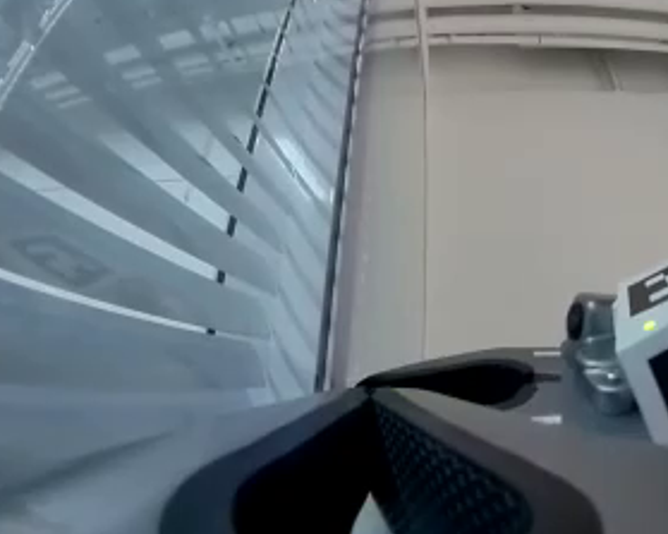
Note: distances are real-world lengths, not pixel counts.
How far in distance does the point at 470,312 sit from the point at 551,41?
142.9cm

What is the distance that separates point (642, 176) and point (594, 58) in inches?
34.19

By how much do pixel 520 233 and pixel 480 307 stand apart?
387 millimetres

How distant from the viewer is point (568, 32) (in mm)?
1351

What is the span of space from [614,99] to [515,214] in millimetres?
1029

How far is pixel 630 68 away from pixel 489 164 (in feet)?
4.25

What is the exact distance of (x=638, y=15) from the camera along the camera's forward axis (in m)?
1.22

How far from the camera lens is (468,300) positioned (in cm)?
144.7

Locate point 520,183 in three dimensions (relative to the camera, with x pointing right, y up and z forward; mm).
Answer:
(880, 374, 1537)

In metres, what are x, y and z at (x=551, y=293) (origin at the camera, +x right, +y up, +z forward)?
(0.915, -0.138, 1.395)

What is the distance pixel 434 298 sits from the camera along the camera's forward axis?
1.47m

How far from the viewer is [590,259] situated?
4.565ft

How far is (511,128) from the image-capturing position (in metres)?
1.63

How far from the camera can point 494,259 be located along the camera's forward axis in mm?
1468

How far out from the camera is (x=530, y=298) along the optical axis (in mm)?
1406

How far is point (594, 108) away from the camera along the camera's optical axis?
1567mm

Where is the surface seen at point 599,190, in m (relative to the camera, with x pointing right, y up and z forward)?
(1.277, 0.327, 1.454)

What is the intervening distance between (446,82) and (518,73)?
17.55 inches
